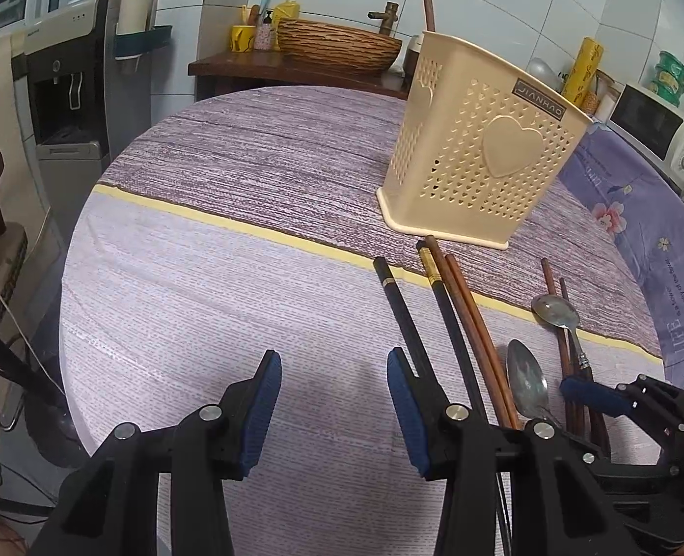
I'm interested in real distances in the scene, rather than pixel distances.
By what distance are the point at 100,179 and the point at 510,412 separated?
1.227 feet

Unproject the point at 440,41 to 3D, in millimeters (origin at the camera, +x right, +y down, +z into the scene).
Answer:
(64, -149, 140)

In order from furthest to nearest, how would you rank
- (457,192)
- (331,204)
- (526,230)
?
(526,230) > (331,204) > (457,192)

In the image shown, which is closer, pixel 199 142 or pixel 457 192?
pixel 457 192

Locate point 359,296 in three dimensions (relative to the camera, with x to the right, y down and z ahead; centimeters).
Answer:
(1.1, 1.1, 18.5)

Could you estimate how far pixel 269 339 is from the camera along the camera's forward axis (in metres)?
0.151

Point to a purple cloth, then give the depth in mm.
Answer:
(216, 254), 181 mm

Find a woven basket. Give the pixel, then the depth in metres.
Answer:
(334, 43), 0.611 metres

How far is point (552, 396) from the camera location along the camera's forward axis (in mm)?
164

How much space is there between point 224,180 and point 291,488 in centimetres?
22.9

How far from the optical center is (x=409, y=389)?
8.5 cm

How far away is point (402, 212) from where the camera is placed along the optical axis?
230 mm

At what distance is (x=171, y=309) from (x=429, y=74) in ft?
0.715

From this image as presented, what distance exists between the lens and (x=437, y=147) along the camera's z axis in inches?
7.19

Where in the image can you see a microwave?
[653,126]

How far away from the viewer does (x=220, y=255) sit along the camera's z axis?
0.181 meters

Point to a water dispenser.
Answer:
(69,82)

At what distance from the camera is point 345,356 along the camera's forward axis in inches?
6.12

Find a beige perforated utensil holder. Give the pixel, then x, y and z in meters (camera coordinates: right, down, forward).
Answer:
(477,146), at (0.094, -0.091, 0.180)

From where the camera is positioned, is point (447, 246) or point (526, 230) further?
point (526, 230)

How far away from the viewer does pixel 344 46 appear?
2.023ft

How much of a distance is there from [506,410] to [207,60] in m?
0.994

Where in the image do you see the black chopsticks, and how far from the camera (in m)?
(400, 313), 0.177 m
